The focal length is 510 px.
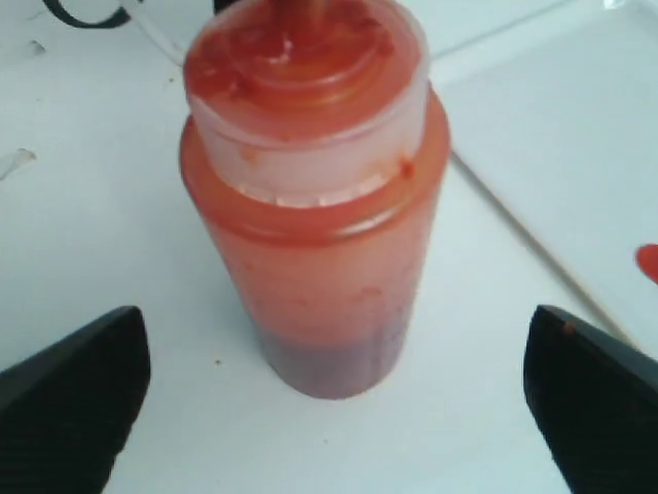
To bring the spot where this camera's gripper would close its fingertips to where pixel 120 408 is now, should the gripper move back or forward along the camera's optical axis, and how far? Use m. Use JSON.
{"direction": "back", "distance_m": 0.037}

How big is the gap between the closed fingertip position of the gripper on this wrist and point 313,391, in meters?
0.12

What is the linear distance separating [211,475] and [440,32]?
1.040 ft

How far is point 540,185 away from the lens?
0.29m

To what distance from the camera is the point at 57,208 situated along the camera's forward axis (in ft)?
0.98

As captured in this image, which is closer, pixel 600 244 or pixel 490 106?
pixel 600 244

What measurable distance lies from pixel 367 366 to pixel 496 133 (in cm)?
18.1

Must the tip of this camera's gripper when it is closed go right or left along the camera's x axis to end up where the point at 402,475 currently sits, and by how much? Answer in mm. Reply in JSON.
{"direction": "right", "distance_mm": 31}

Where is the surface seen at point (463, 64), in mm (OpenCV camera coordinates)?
(91, -109, 344)

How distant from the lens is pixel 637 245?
0.27 metres

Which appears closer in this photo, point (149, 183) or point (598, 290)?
point (598, 290)

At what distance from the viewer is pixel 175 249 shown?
0.925 ft

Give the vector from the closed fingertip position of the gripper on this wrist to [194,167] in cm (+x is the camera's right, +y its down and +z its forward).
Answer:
(-3.5, -4.8, 0.7)

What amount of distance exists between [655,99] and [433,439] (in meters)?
0.26

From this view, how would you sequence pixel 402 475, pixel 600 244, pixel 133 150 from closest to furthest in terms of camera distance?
pixel 402 475 → pixel 600 244 → pixel 133 150

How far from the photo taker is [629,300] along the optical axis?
0.26 metres

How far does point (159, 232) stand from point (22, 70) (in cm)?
18.5

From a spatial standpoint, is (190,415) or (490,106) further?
(490,106)

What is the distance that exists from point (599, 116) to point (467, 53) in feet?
0.31

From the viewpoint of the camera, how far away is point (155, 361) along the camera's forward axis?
0.319 ft

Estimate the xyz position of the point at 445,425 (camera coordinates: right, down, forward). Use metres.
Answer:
(0.053, 0.090, 0.230)

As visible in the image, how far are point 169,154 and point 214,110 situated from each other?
0.742ft

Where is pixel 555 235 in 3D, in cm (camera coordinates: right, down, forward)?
(12.3, 0.5, 27.6)

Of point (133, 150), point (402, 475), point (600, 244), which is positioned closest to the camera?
point (402, 475)

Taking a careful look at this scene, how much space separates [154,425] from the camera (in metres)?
0.10

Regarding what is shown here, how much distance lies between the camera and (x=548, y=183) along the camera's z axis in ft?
0.97

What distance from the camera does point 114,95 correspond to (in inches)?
13.71
